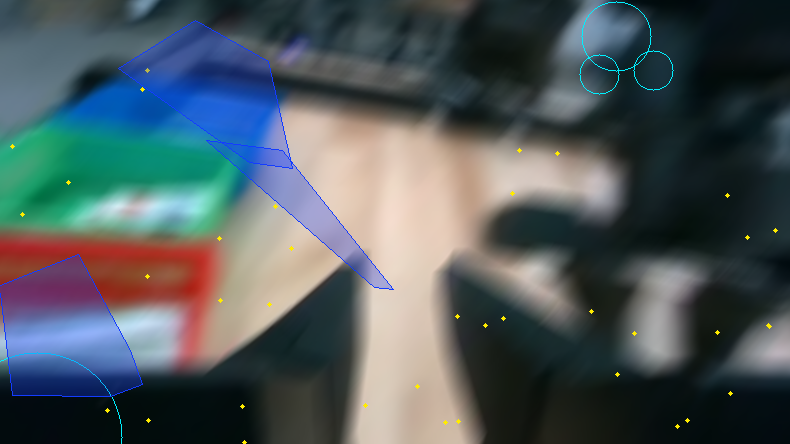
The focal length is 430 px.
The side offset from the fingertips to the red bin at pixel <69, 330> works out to 14.9 centimeters left.
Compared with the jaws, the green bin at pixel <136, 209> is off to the left.
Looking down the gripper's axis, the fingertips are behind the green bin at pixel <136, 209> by 18.1 centimeters.
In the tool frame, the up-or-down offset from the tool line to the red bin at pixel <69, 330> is 6.8 centimeters down.
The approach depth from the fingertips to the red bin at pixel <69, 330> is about 7.2 centimeters.
